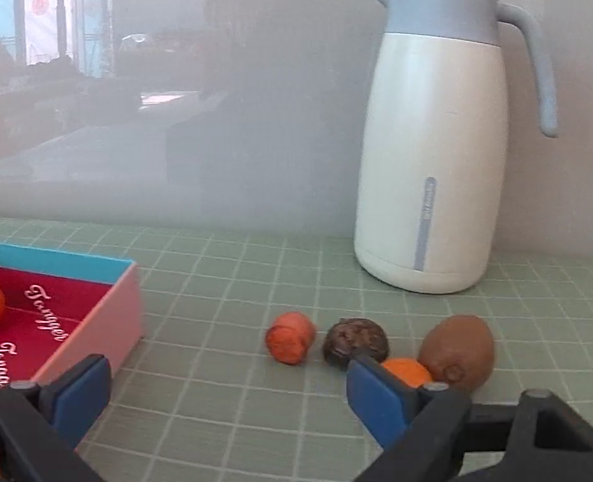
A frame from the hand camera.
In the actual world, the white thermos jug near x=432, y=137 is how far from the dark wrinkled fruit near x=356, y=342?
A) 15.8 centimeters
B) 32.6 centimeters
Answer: A
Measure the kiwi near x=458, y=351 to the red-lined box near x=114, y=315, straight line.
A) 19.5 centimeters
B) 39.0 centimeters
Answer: A
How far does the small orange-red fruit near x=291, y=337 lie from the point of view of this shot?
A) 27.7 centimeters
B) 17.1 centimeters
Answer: A
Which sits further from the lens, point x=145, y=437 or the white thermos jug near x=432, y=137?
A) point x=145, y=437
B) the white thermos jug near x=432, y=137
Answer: B
